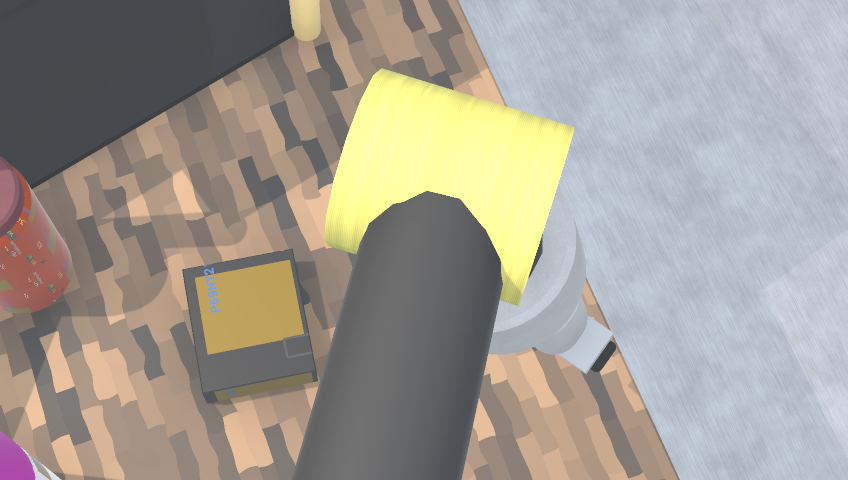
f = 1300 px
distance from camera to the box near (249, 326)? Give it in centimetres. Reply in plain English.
About 82.5 centimetres.

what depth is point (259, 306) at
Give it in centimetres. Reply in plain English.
Looks like 82.9 centimetres.

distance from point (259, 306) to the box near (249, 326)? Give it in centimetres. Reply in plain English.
About 1.5 centimetres apart.

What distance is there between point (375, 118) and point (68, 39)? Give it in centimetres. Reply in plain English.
Close to 55.7 centimetres.

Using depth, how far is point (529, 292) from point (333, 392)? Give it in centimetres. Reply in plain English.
They're about 13.9 centimetres apart.

